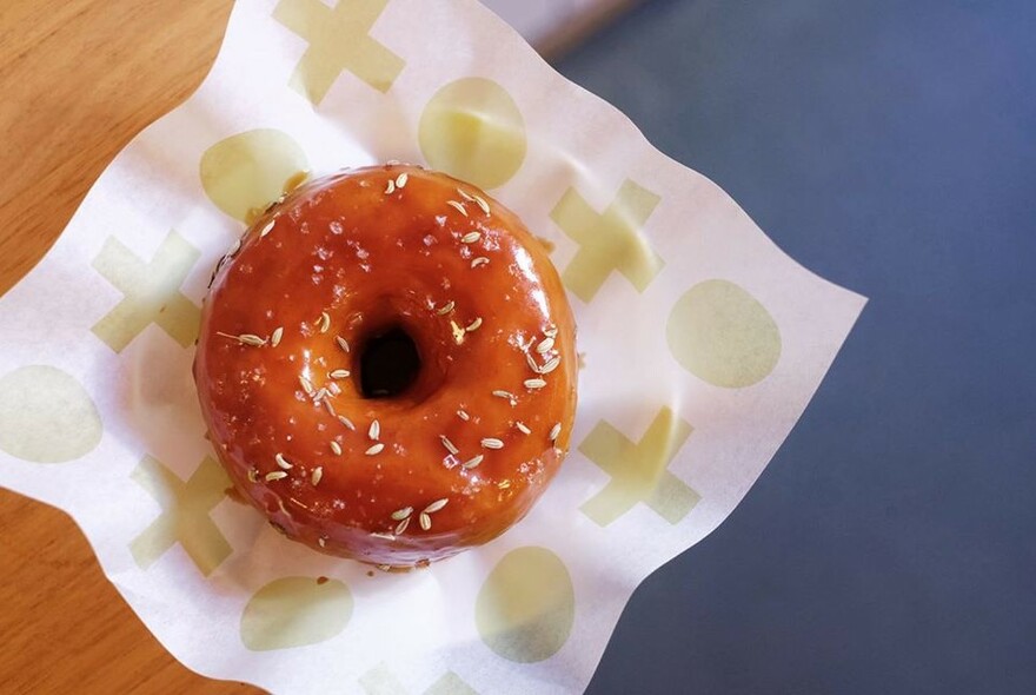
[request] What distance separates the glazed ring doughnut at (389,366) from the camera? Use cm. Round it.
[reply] About 38 centimetres.
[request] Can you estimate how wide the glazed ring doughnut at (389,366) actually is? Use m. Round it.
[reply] 0.09 metres wide.
